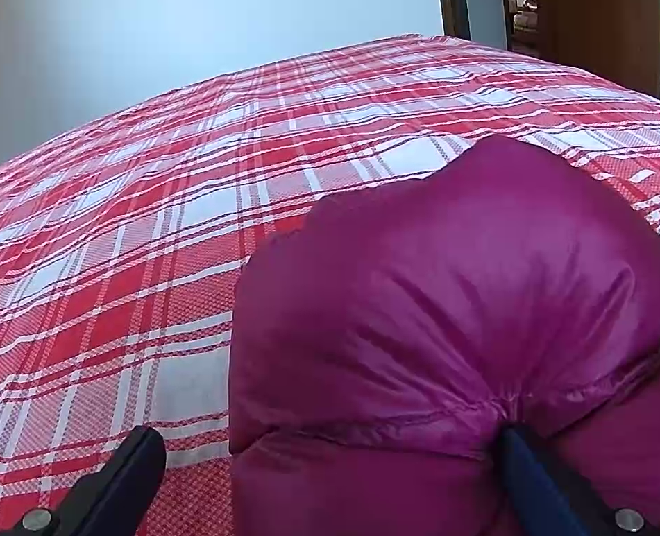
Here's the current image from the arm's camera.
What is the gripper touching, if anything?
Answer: Its right finger is pressing into a puffy purple item that looks like padded fabric.
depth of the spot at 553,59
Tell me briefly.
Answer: Estimated at 2224 millimetres.
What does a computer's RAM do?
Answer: It temporarily holds the data and programs the computer is using so they can be reached quickly.
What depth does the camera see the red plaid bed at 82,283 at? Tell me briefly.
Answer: Maybe 283 millimetres.
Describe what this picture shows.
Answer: A shiny, puffy purple item lies by a gripper on a red and white plaid cloth, with a pale wall behind.
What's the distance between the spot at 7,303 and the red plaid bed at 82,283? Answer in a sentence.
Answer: The distance is about 99 millimetres.
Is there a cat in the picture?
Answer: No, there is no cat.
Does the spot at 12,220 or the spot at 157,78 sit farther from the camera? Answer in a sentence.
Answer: The more distant is the spot at 157,78.
